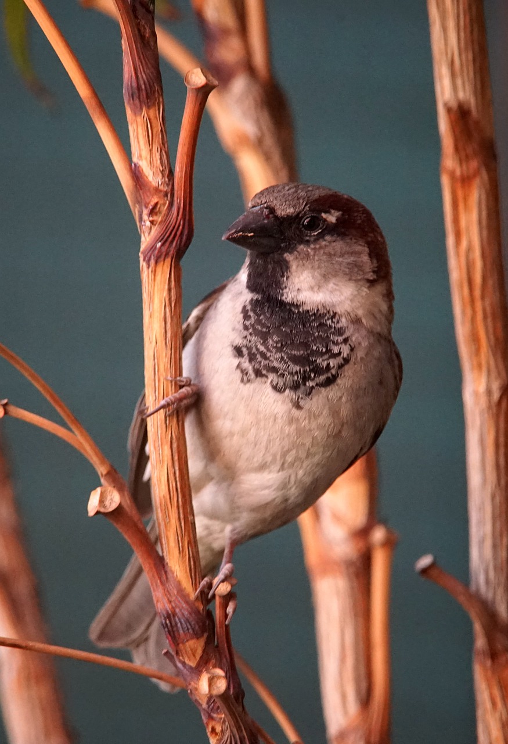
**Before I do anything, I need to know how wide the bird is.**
about 5.5 centimetres

